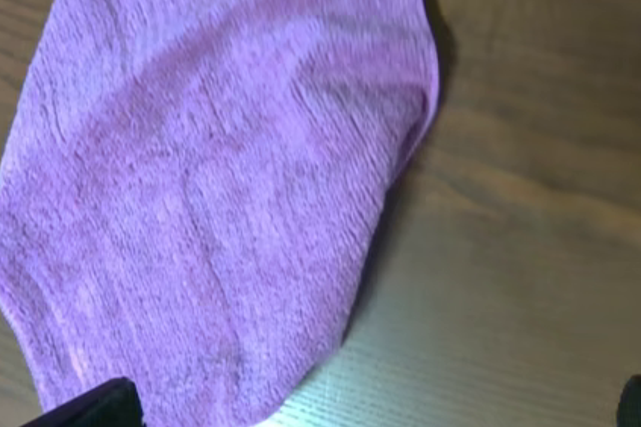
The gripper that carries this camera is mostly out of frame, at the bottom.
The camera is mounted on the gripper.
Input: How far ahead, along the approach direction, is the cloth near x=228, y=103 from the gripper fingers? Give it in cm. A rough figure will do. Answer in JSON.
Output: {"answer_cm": 21}
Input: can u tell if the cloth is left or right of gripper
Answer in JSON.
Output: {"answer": "left"}
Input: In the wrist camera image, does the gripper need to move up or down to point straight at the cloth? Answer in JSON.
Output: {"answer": "up"}
